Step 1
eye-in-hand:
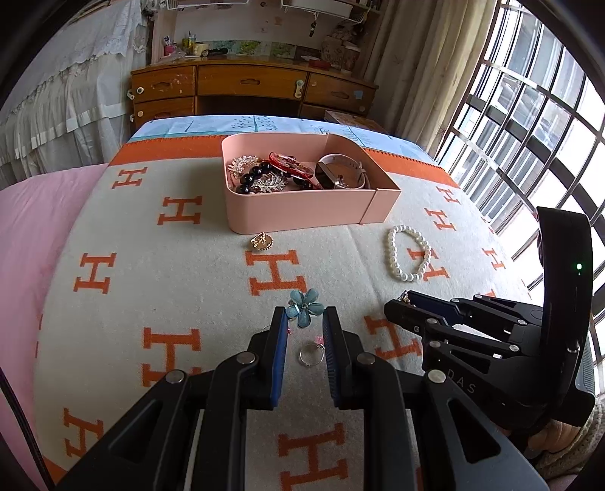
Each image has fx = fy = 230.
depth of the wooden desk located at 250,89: 32.0 inches.
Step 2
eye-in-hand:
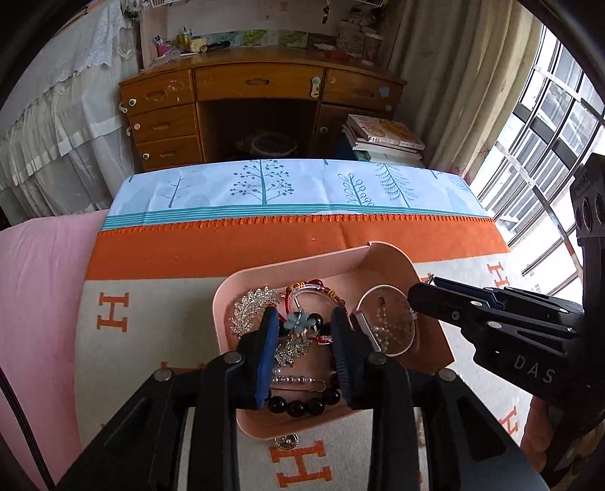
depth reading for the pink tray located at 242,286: 7.5 inches.
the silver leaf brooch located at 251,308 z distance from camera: 7.5 inches.
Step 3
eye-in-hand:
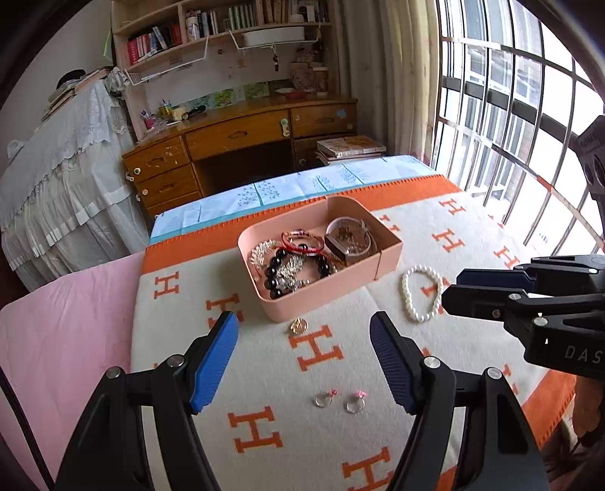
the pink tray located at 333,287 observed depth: 9.8 inches.
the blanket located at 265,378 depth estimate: 8.3 inches.
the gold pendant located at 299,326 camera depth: 9.6 inches.
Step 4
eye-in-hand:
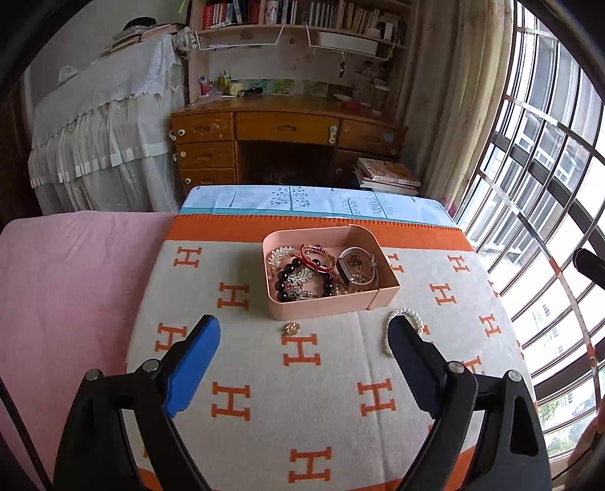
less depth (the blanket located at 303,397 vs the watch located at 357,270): The blanket.
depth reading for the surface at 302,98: 45.2 inches.
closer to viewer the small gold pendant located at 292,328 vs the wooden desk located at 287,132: The small gold pendant.
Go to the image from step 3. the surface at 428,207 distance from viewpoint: 14.7 inches.
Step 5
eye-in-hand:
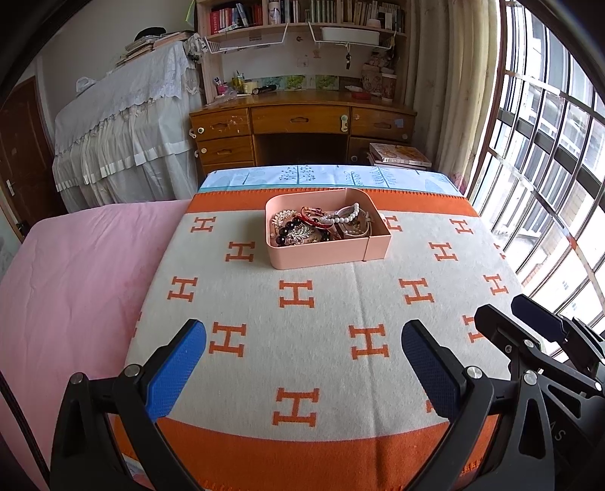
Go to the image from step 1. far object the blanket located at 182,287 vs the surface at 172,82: The surface at 172,82.
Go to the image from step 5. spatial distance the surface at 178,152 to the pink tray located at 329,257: 47.4 inches.
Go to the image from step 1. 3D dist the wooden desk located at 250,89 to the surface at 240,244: 37.9 inches.
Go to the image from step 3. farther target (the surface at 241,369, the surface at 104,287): The surface at 104,287.
